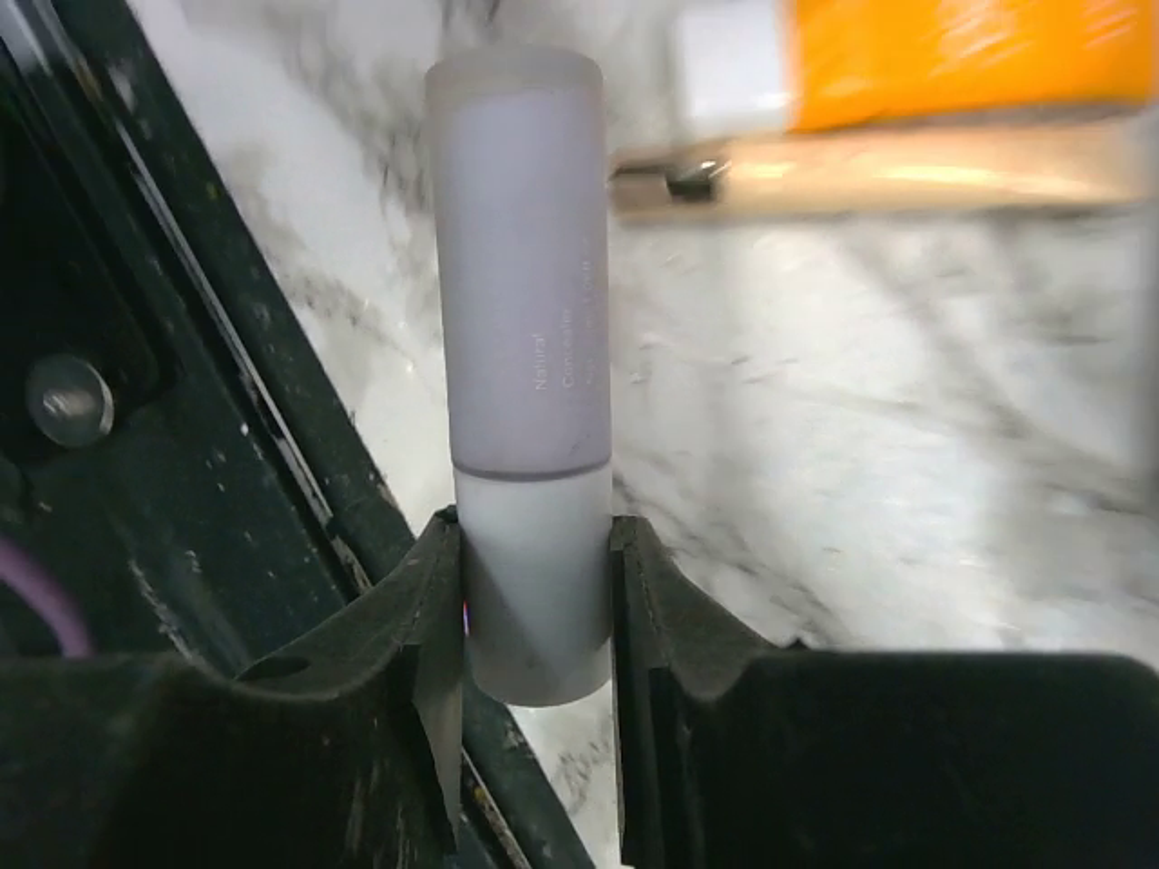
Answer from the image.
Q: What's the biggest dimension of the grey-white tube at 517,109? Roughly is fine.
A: 11 centimetres, roughly.
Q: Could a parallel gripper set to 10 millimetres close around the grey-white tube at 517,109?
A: no
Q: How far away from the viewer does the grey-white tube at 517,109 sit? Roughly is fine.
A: That's 11 centimetres.
